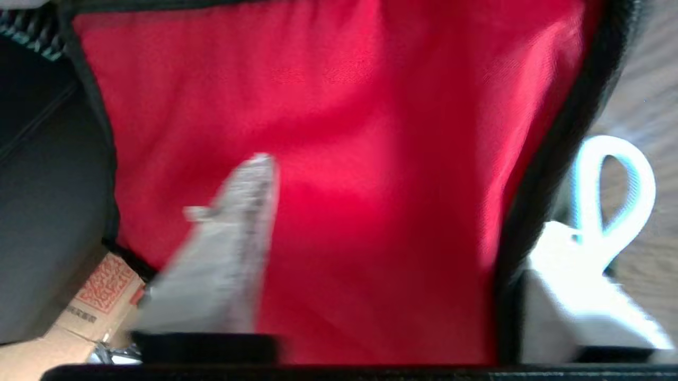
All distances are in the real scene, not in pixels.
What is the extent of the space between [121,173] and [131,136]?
2.9 centimetres

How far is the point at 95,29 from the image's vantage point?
22.8 cm

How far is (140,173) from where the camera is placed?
22.8 cm

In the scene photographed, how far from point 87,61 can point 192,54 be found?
110 mm

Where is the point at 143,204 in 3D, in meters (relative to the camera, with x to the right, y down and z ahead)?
(-0.133, 0.008, 0.231)

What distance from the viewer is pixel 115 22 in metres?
0.22

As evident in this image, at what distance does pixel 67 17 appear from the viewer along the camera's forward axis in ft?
0.76

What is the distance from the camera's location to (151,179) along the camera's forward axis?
0.22 metres

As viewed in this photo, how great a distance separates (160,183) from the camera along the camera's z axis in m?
0.22

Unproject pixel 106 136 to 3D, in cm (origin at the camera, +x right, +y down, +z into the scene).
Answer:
(-16.8, -4.1, 24.4)

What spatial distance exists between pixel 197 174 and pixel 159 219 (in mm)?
50

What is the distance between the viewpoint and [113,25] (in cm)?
21.9

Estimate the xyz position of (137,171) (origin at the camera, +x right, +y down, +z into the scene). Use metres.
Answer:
(-0.136, -0.015, 0.230)

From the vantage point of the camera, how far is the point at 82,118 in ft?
0.86

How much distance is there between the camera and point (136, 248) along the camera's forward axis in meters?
0.24
